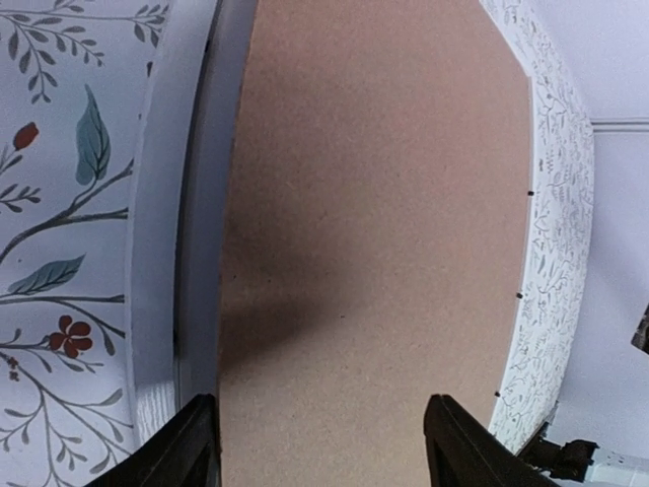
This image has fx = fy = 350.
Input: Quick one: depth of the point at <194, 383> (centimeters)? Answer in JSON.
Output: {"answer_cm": 12.2}
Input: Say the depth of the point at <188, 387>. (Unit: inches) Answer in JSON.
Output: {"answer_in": 4.8}
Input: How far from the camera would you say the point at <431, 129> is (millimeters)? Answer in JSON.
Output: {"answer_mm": 189}
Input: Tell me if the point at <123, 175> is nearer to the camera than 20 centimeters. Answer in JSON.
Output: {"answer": true}
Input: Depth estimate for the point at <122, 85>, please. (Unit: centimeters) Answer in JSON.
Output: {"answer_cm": 9.7}
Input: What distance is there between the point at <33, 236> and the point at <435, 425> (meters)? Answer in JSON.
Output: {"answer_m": 0.135}
